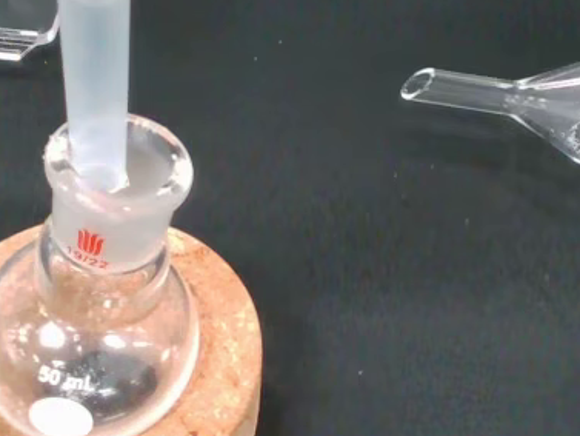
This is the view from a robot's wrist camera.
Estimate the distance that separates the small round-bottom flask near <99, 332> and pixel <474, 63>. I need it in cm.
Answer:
around 19.2 cm
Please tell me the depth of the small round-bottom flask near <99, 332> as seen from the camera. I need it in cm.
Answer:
around 19.7 cm
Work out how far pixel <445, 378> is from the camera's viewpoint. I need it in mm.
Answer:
around 253 mm
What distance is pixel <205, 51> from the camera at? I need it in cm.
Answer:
around 33.0 cm
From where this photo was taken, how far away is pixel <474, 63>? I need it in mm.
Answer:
around 336 mm
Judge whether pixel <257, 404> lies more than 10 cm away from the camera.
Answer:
yep
